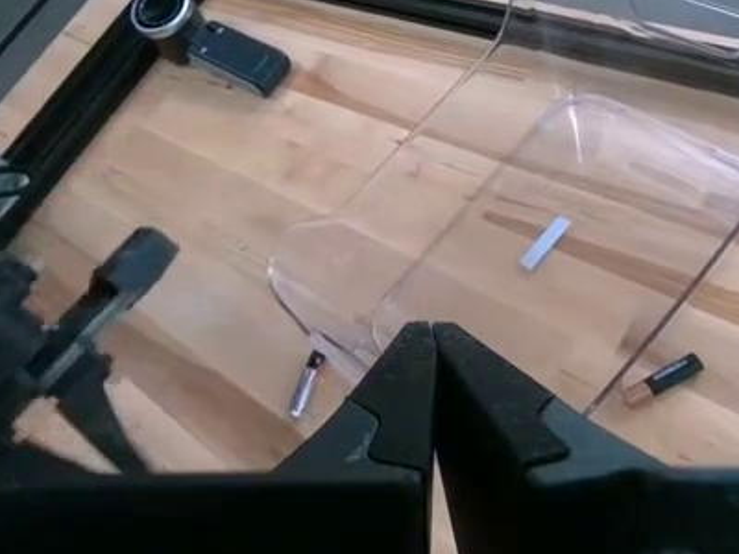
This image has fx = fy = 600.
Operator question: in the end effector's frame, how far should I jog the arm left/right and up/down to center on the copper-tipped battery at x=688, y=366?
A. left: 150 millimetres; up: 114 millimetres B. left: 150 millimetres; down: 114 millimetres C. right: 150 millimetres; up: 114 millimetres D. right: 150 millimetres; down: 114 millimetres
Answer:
D. right: 150 millimetres; down: 114 millimetres
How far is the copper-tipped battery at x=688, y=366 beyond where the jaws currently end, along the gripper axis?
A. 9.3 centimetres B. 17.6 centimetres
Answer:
B. 17.6 centimetres
